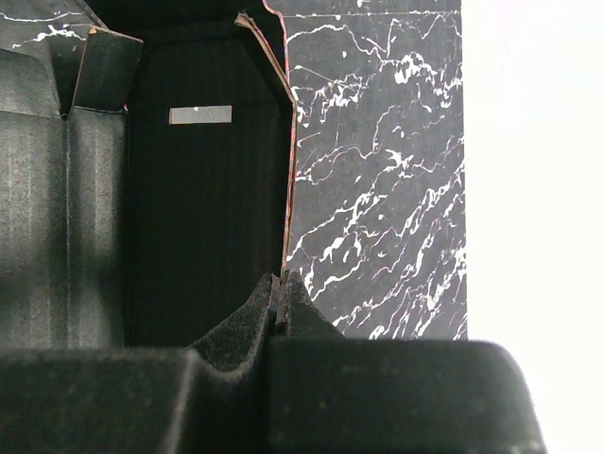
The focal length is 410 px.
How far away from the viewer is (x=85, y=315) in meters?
0.19

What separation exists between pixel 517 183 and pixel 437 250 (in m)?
0.16

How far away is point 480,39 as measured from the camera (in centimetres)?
53.5

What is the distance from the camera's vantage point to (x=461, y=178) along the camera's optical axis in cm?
59.1

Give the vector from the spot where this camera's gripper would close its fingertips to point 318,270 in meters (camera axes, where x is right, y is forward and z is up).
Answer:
(0.020, 0.180, -0.015)

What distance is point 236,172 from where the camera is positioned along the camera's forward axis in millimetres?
158

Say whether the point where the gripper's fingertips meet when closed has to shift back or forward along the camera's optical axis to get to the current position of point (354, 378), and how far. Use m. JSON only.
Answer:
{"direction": "back", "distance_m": 0.117}

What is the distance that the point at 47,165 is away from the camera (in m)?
0.17

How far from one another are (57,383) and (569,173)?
63.1cm

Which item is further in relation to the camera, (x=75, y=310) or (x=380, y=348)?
(x=75, y=310)

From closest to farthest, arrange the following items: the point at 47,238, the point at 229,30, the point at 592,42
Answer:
the point at 229,30, the point at 47,238, the point at 592,42

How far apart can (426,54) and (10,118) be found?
0.41 metres

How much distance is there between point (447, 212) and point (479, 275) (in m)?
0.17

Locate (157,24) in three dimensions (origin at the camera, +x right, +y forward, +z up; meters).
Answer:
(-0.057, 0.160, 0.079)

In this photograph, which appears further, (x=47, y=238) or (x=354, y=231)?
(x=354, y=231)

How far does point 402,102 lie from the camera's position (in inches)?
16.34

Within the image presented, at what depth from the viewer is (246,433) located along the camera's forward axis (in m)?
0.06

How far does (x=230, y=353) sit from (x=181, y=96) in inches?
4.87

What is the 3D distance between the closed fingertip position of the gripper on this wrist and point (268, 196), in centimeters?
3.1

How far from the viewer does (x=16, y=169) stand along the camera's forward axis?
159mm

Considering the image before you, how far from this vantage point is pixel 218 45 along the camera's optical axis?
15.1cm

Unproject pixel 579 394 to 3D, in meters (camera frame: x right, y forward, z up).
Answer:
(0.445, 0.648, -0.269)

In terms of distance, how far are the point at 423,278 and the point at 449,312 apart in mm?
136

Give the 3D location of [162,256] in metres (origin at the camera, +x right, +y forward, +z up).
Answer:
(-0.061, 0.177, -0.013)

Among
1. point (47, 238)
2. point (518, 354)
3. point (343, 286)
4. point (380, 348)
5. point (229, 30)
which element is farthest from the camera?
point (518, 354)

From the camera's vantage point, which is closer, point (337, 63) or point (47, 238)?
point (47, 238)

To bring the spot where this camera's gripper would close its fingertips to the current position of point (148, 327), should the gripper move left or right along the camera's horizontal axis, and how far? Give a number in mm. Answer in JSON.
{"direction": "left", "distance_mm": 61}
